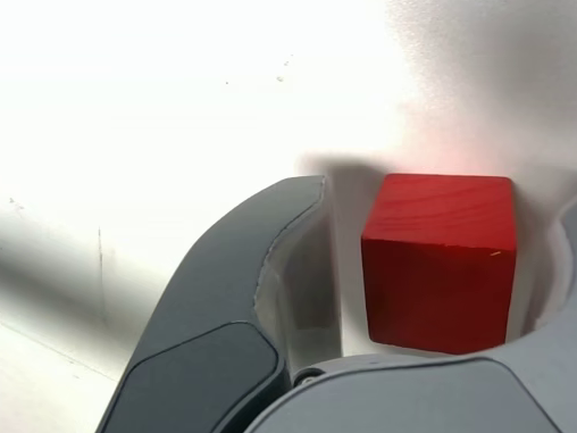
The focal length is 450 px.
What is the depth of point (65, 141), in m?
0.19
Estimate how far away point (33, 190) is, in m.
0.21
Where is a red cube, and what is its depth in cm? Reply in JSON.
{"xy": [438, 236], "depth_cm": 11.5}
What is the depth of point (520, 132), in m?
0.13
